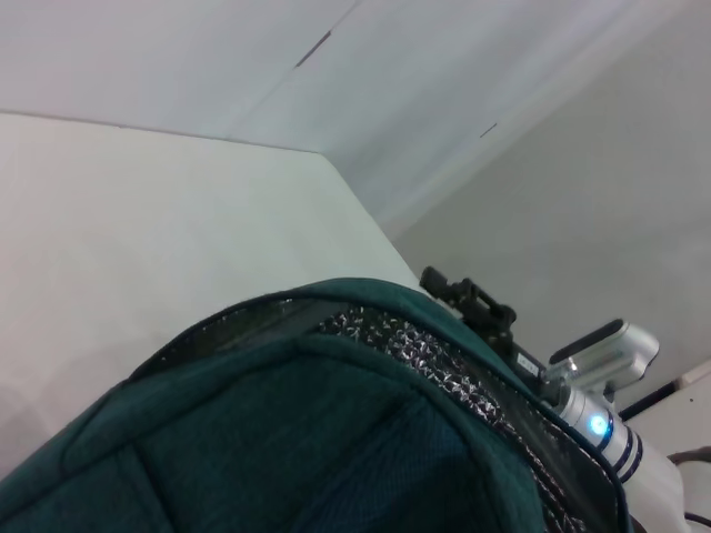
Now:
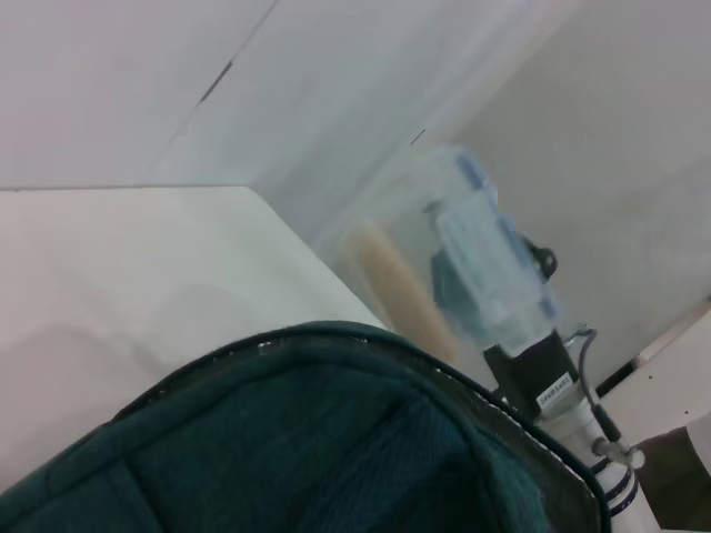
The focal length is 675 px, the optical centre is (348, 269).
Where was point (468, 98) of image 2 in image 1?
[544, 96]
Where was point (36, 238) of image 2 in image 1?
[133, 173]
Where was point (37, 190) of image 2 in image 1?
[136, 130]
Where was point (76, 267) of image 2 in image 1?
[165, 205]
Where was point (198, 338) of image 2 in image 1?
[265, 287]
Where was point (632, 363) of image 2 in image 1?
[675, 384]
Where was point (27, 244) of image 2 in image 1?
[125, 178]
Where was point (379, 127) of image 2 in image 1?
[453, 113]
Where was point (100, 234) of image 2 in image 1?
[188, 179]
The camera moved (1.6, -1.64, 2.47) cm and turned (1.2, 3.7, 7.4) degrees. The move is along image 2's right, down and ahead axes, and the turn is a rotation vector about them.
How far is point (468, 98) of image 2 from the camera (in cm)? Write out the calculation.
Same point in image 1: (544, 96)
Lens distortion: small
Without the rotation = (544, 96) rotated by (-1.2, -3.7, -7.4) degrees = (474, 93)
Shift in x = 474 - 468 = 6 px, too small to triangulate
Estimated depth: about 138.7 cm
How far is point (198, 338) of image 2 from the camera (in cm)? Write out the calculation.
Same point in image 1: (265, 287)
Lens distortion: small
Without the rotation = (265, 287) rotated by (-1.2, -3.7, -7.4) degrees = (224, 315)
Shift in x = 224 - 198 = 26 px
Pixels from centre = 224 - 348 = -124 px
Depth = (focal length * move right - pixels from centre * move ahead) / shift = (675 * 1.6 - (-124) * 2.47) / 26 = (1080 - (-306.28)) / 26 = 1386.28 / 26 = 53.3 cm
